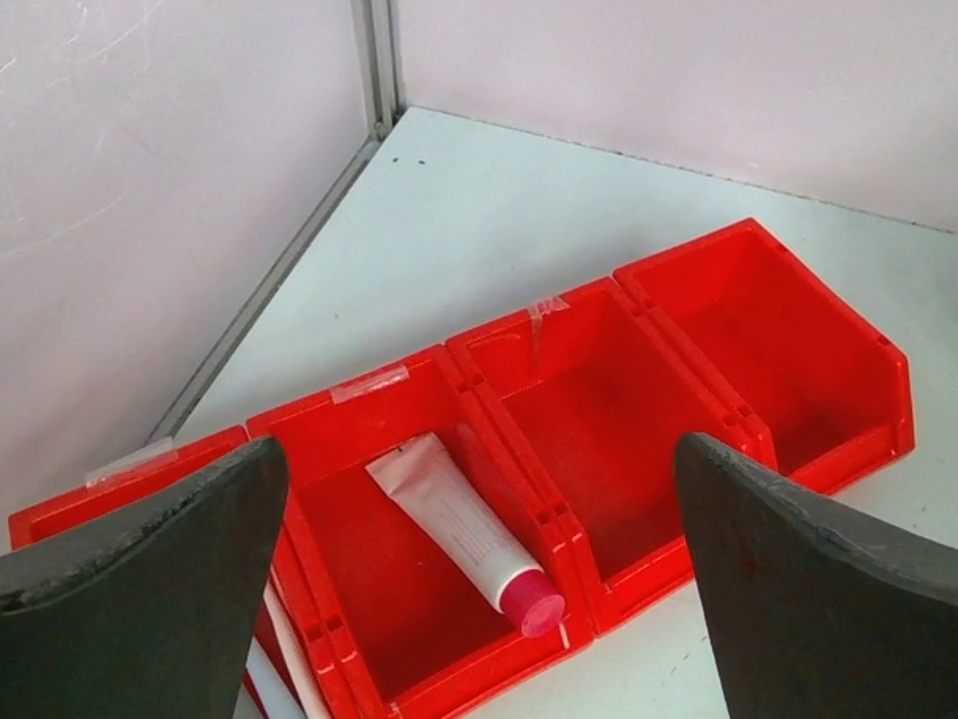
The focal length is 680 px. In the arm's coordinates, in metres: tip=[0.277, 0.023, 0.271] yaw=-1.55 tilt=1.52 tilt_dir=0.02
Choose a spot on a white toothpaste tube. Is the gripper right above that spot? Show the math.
White toothpaste tube: pixel (465, 532)
Spot straight below the gripper: (473, 689)
Gap right in the picture ≈ -0.004 m
Gap up in the picture ≈ 0.074 m
Picture right, in the arm's axes = (cos(yaw), sin(yaw)) = (cos(-1.55), sin(-1.55)) = (0.021, -1.000)
Picture up, in the arm's axes = (-sin(yaw), cos(yaw)) = (1.000, 0.021)
Move = gap right × picture right + gap up × picture up = -0.004 × (0.021, -1.000) + 0.074 × (1.000, 0.021) = (0.074, 0.006) m
New position = tip + move = (0.277, 0.023) + (0.074, 0.006) = (0.351, 0.029) m
Length of the move = √(0.074² + 0.006²) = 0.074 m
Lined up (within 0.02 m)? 0.074 ≥ 0.02, so no
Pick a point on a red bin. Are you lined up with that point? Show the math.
Red bin: pixel (757, 327)
Spot straight below the gripper: (473, 689)
Gap right in the picture ≈ 0.204 m
Gap up in the picture ≈ 0.243 m
Picture right, in the arm's axes = (cos(yaw), sin(yaw)) = (cos(-1.55), sin(-1.55)) = (0.021, -1.000)
Picture up, in the arm's axes = (-sin(yaw), cos(yaw)) = (1.000, 0.021)
Move = gap right × picture right + gap up × picture up = 0.204 × (0.021, -1.000) + 0.243 × (1.000, 0.021) = (0.247, -0.199) m
New position = tip + move = (0.277, 0.023) + (0.247, -0.199) = (0.524, -0.176) m
Length of the move = √(0.247² + (-0.199)²) = 0.317 m
Lined up (within 0.02 m)? 0.317 ≥ 0.02, so no
